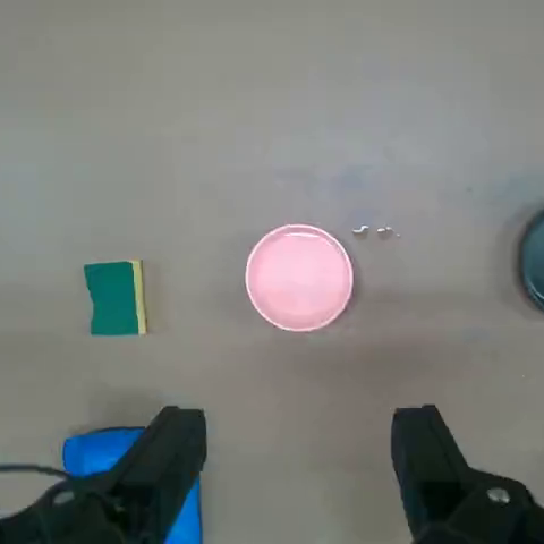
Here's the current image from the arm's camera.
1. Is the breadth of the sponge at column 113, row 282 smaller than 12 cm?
Yep.
